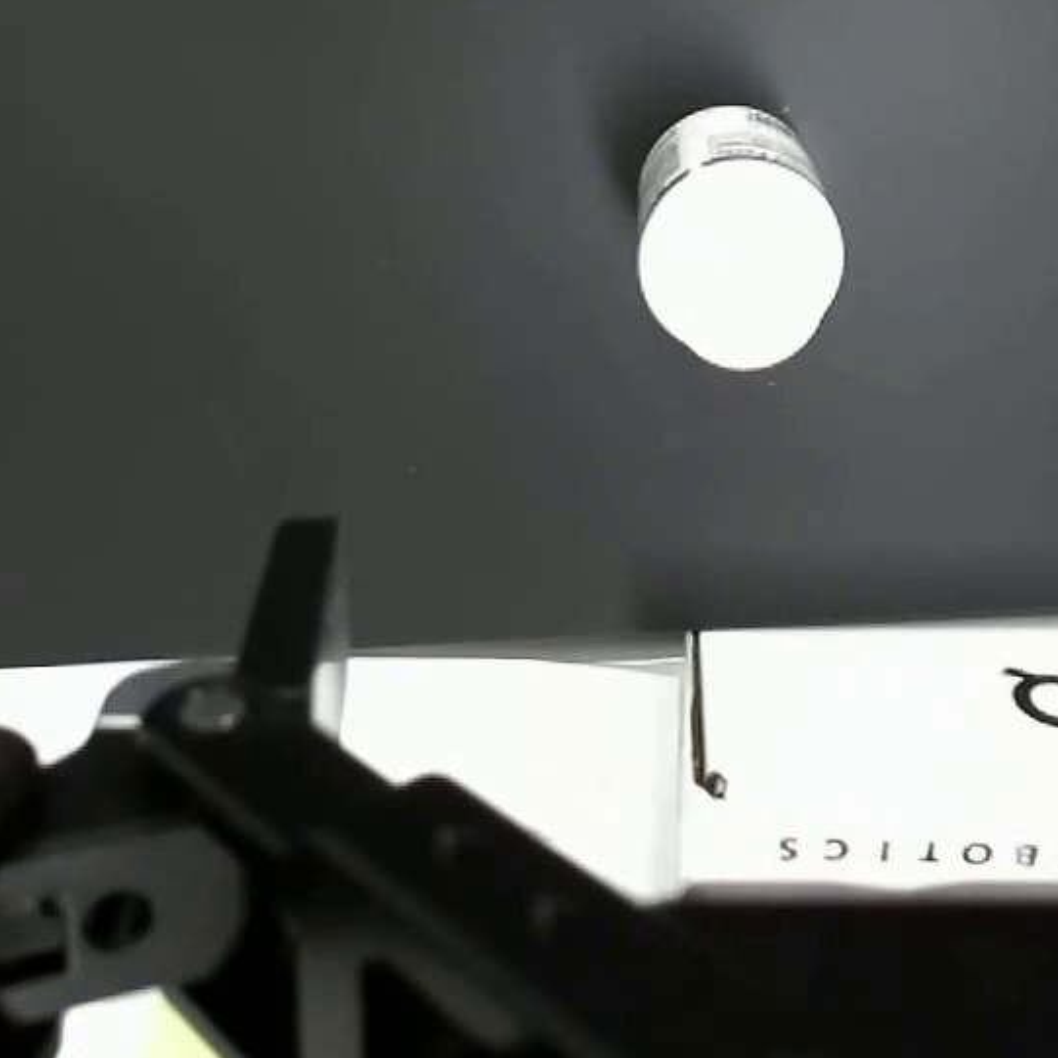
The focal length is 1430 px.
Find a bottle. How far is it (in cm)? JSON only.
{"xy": [740, 257], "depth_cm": 38.1}
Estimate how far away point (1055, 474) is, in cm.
50.1
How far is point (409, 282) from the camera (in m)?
0.490
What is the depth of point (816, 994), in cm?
8.7
